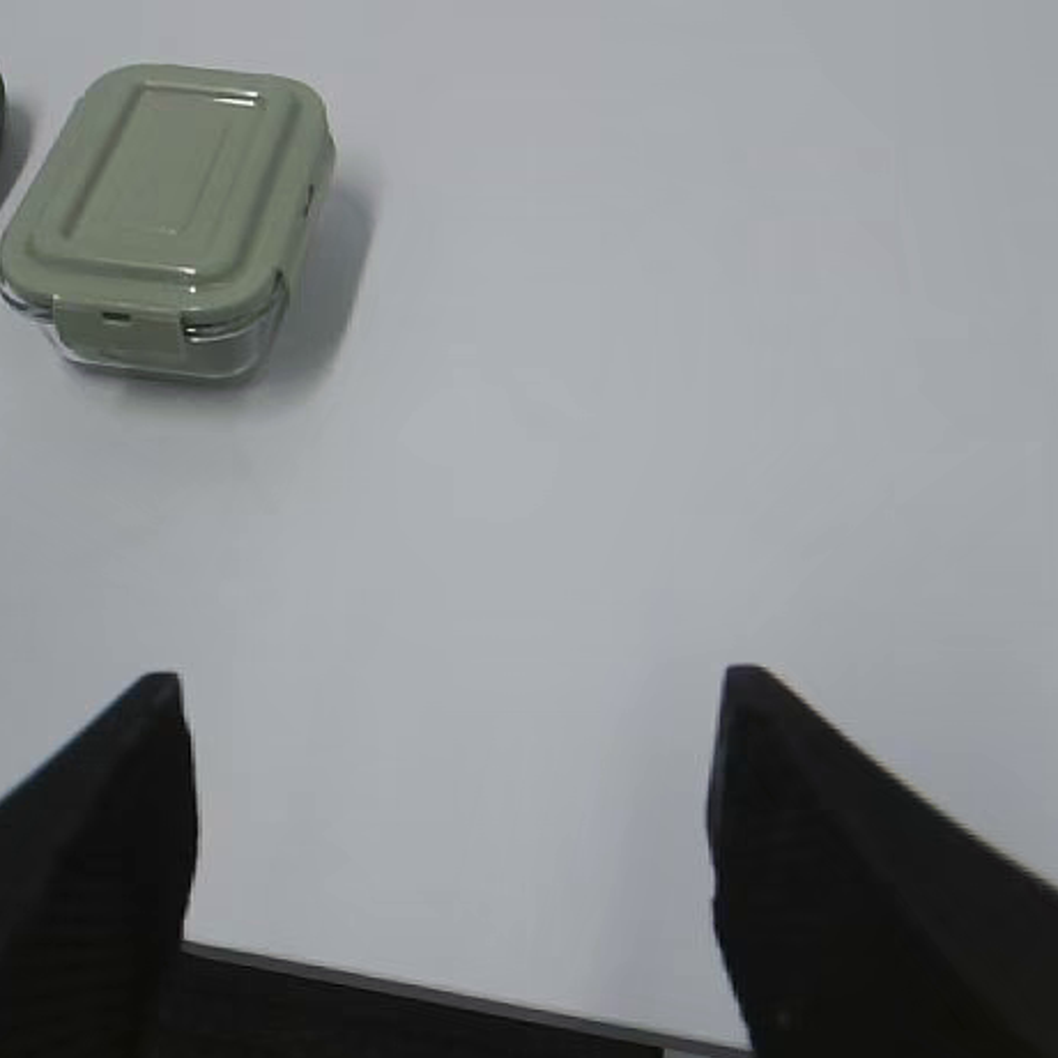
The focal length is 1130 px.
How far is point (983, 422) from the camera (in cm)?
43.3
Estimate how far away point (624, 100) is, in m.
0.544
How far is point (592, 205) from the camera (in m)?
0.501
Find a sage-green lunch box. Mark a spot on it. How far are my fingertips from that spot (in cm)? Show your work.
Where the fingertips would meet: pixel (447, 746), depth: about 12.1 cm
Sage-green lunch box: pixel (159, 231), depth: about 41.1 cm
Forward = object depth - fingertip depth = 41.1 - 12.1 = 29.0 cm
Right of the fingertips: about -10.7 cm
Down from the fingertips: about -12.7 cm
Total distance = sqrt(forward^2 + right^2 + down^2) = sqrt(29.0^2 + (-10.7)^2 + (-12.7)^2) = 33.4 cm
